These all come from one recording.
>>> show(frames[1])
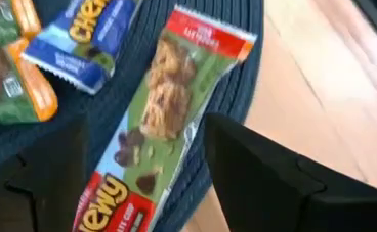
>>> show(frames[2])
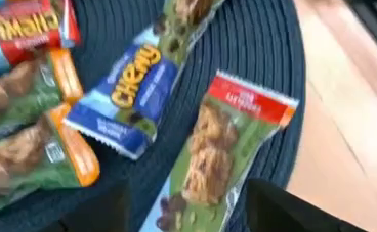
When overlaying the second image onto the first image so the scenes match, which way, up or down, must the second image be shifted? up
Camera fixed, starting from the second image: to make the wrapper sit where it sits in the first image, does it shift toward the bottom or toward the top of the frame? toward the top
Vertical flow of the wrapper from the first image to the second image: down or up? down
